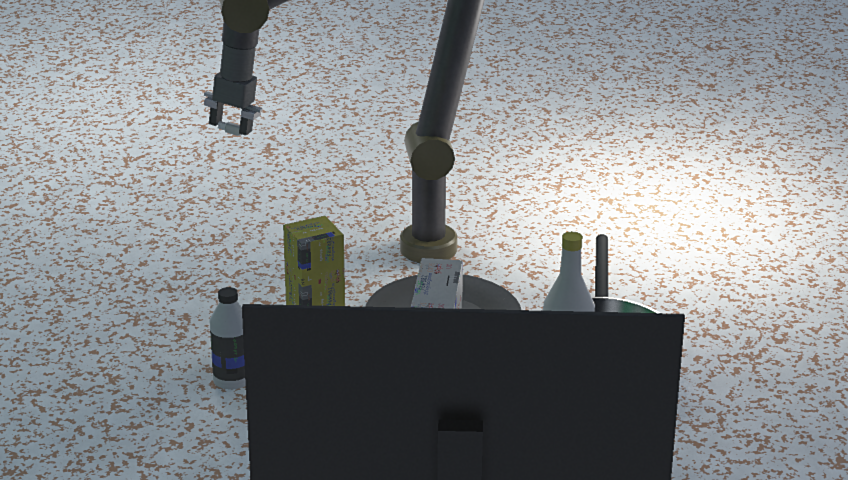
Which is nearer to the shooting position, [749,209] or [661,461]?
[661,461]

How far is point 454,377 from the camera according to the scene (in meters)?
2.205

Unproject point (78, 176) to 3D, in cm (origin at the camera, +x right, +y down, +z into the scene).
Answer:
(-66.0, -12.1, 345.2)

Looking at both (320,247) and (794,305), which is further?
(794,305)

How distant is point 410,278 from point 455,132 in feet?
2.098

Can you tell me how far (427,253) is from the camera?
3142mm

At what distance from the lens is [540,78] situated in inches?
152.80

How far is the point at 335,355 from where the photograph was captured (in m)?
2.196

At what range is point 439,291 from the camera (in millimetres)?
2652

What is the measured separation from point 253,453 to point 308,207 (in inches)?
44.25

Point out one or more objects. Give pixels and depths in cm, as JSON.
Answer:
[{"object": "box", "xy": [314, 263], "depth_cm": 282.2}]

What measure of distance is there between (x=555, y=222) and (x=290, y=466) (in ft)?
3.752

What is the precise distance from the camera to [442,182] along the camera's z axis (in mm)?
3112

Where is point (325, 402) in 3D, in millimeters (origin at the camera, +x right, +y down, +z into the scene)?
(-121, 200, 2229)

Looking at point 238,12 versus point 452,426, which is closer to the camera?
point 452,426

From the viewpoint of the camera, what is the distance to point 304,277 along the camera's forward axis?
2.825 m

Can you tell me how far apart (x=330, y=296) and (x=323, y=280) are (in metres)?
0.034

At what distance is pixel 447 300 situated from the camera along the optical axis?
262.9 centimetres
